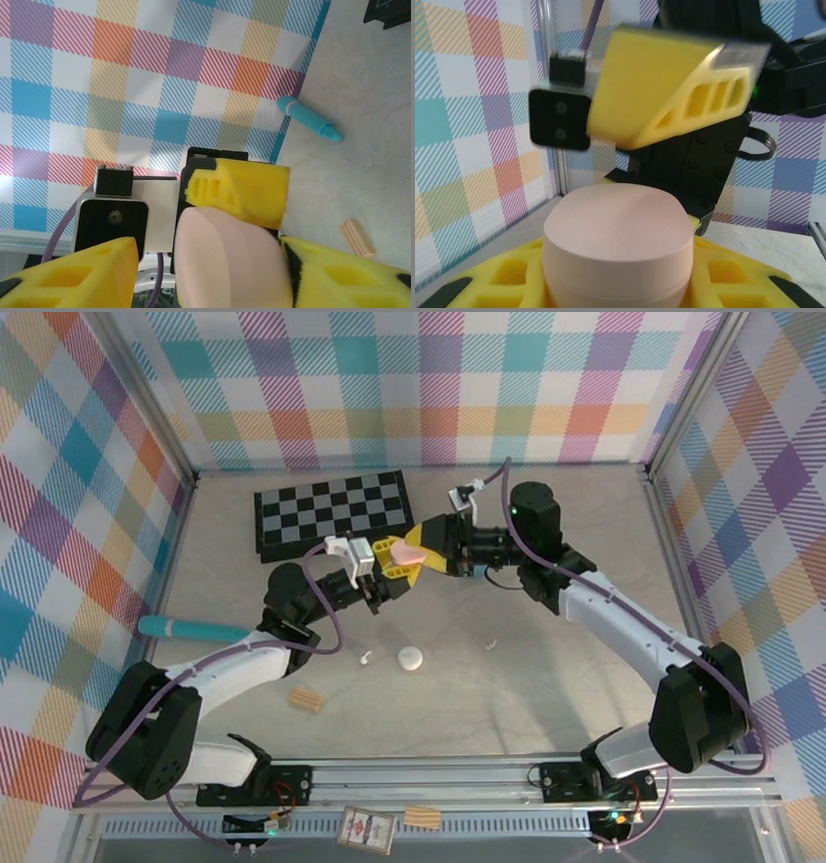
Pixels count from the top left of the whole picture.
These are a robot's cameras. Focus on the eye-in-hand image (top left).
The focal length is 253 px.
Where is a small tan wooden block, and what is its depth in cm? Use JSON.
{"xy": [358, 238], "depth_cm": 38.2}
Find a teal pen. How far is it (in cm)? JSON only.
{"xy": [308, 120], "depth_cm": 52.6}
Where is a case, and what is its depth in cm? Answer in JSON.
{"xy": [225, 263], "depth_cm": 7.0}
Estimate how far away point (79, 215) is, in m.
0.14
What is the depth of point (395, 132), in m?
0.36
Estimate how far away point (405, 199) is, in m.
0.33
